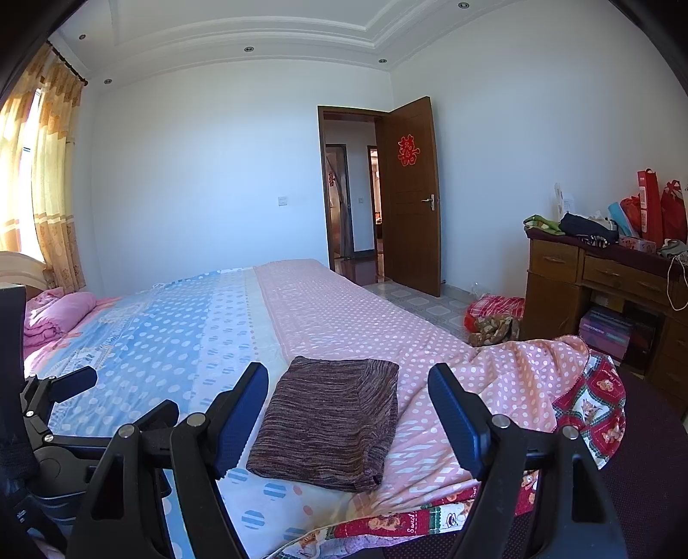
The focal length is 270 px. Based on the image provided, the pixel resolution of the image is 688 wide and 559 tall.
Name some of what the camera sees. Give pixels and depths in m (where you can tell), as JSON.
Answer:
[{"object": "wooden desk", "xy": [602, 284]}, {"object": "open door", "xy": [413, 198], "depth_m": 2.486}]

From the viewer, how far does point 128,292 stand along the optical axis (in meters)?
1.949

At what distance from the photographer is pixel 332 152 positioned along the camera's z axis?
155.45 inches

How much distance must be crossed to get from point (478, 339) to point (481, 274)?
74.0 cm

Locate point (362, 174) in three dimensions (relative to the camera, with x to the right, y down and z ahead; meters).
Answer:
(0.279, -2.112, 4.296)

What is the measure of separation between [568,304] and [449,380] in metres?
1.282

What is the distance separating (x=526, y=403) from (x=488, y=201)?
1919mm

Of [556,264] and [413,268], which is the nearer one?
[556,264]

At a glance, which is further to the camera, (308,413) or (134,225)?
(134,225)

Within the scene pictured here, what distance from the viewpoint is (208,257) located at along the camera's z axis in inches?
88.04

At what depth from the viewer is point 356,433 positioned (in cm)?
32.6

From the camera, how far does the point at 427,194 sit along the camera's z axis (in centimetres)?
229.2

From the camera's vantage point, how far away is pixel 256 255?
2.418m

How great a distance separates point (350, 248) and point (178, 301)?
11.925ft

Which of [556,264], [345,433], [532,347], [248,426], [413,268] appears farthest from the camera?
[413,268]

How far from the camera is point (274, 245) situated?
246.9cm

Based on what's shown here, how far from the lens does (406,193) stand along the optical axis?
8.435ft

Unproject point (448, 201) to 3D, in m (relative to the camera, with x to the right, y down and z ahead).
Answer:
(0.931, -0.858, 2.185)
